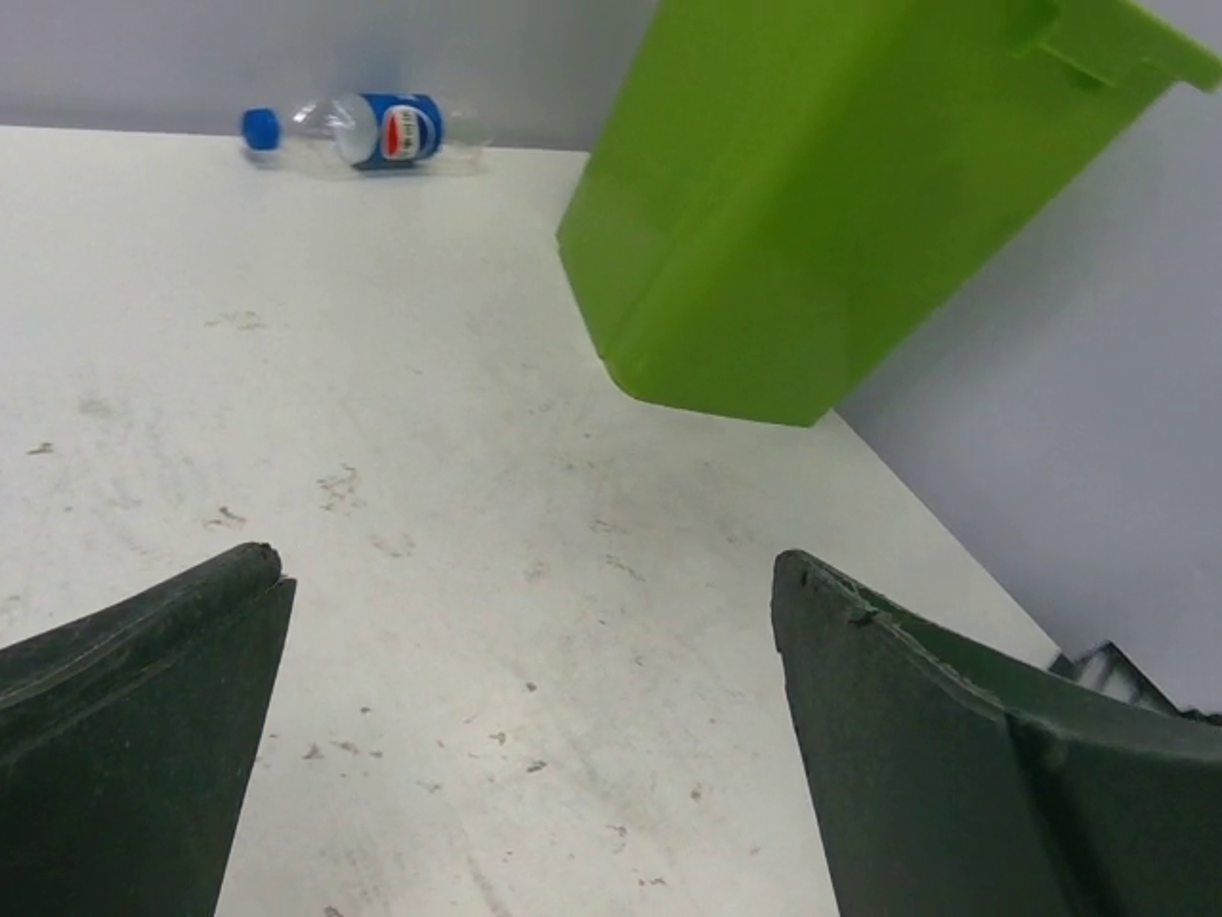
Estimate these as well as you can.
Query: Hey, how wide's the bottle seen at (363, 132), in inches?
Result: Close to 2.4 in.
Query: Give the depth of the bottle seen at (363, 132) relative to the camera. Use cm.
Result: 68.0 cm.
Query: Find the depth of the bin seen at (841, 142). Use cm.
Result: Maybe 50.3 cm.
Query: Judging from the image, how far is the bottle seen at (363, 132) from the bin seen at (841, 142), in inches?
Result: Roughly 15.1 in in a straight line.
